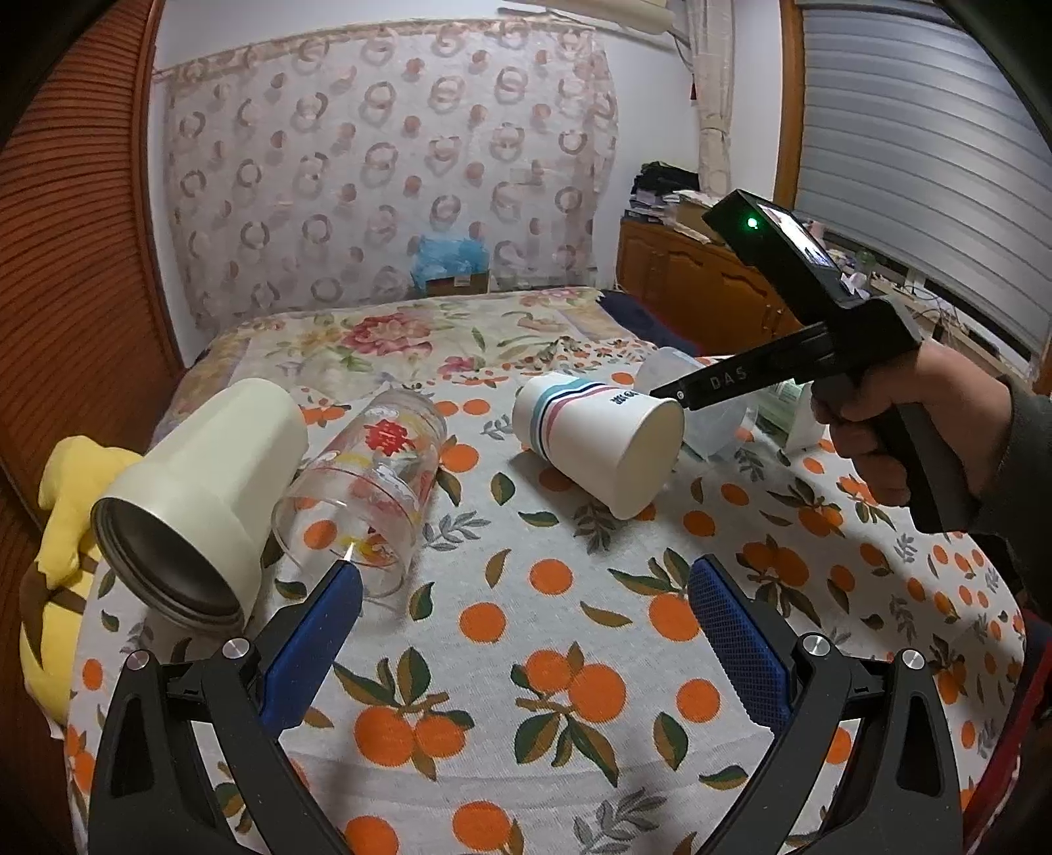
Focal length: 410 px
Q1. Work out the camera-relative left/right, up/down and forward/back move that takes the paper cup seen at x=615, y=440 to the spot where the orange-print cloth seen at x=538, y=696 is. Answer in centimetres. Count right and down and forward as positive. Format: JSON
A1. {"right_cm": -3.7, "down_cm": 10.5, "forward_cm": -4.5}

Q2. Is the paper cup too wide for the jaws at an opening of 2 centimetres? Format: JSON
A2. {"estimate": true}

